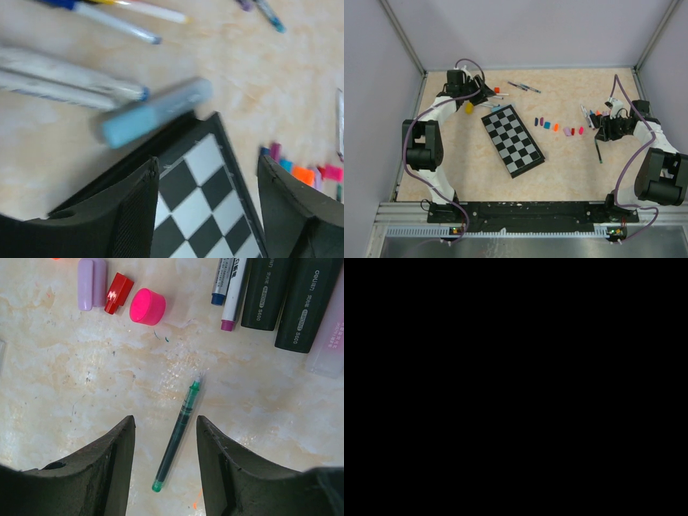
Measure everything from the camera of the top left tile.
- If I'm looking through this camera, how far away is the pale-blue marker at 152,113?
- Roughly 24.4 centimetres
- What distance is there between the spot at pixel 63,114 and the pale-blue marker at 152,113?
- Roughly 6.8 centimetres
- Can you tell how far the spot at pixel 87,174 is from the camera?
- Roughly 23.8 centimetres
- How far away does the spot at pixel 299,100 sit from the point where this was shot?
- Roughly 40.3 centimetres
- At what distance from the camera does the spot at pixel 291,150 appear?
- Roughly 40.9 centimetres
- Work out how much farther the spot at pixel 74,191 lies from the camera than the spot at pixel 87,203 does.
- Roughly 14.4 centimetres
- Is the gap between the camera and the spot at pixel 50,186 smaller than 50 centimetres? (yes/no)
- Yes
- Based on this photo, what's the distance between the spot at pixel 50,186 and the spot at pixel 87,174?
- Roughly 2.8 centimetres
